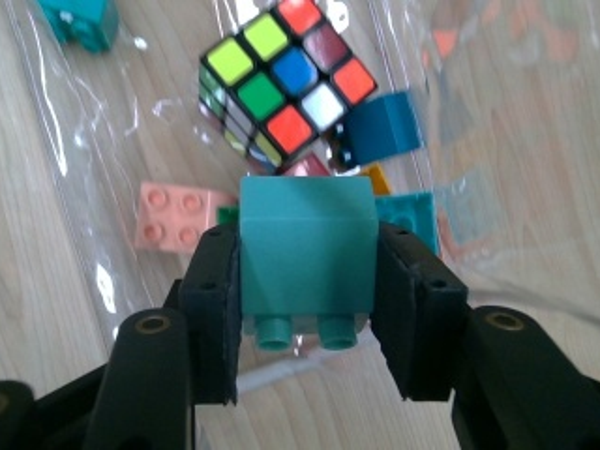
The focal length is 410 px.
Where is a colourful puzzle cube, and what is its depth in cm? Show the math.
Position in the image: (287, 79)
Endpoints: (239, 34), (321, 131)
Size in pixels = √((321 - 239)² + (131 - 34)²) = 127 px
Physical size ≈ 5.2 cm
Depth = focal length × physical size / size in pixels = 410 × 5.2 / 127 = 16.8 cm
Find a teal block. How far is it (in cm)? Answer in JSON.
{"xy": [405, 210], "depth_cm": 19.1}
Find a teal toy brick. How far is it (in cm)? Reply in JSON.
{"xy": [83, 19], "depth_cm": 18.1}
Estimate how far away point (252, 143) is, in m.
0.189
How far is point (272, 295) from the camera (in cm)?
9.1
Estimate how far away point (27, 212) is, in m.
0.202
